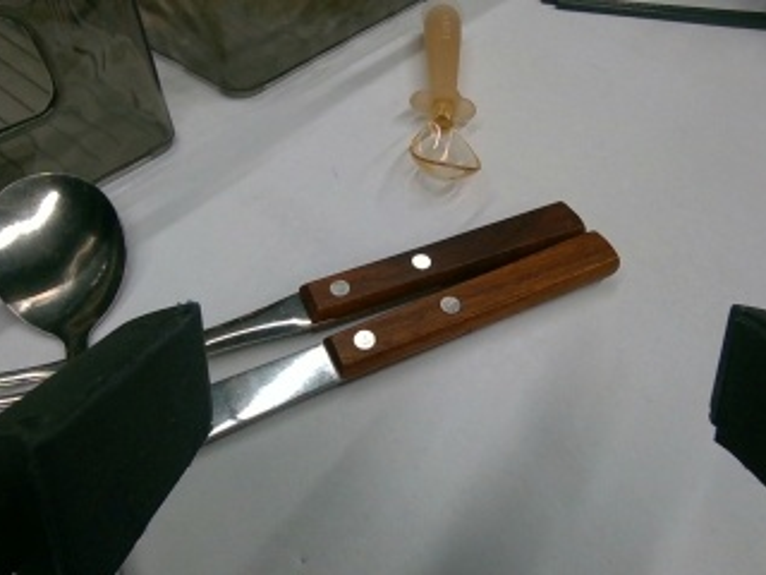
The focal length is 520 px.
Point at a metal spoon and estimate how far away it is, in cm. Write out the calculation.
Pixel: (51, 245)
Opposite edges: (9, 310), (103, 195)
Apparent span = √((103 - 9)² + (310 - 195)²) = 149 px
Physical span ≈ 4.1 cm
Depth = focal length × physical span / apparent span = 520 × 4.1 / 149 = 14.3 cm
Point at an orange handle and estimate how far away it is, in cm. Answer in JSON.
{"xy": [441, 97], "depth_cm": 21.5}
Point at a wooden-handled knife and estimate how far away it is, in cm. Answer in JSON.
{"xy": [482, 298], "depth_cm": 15.5}
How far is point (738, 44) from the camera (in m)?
0.297
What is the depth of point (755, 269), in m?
0.189
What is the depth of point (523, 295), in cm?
15.8
